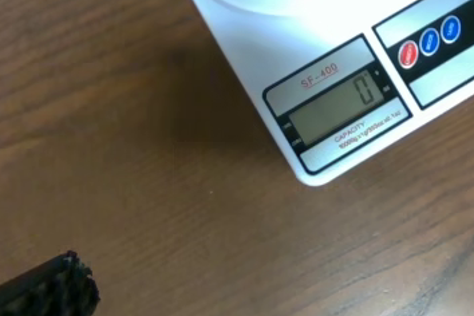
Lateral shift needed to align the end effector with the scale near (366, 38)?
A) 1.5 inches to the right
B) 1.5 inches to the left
A
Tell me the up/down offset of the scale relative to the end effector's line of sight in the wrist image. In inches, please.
0.5 inches up
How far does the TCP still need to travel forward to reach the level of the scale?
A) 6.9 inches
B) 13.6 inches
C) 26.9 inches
A
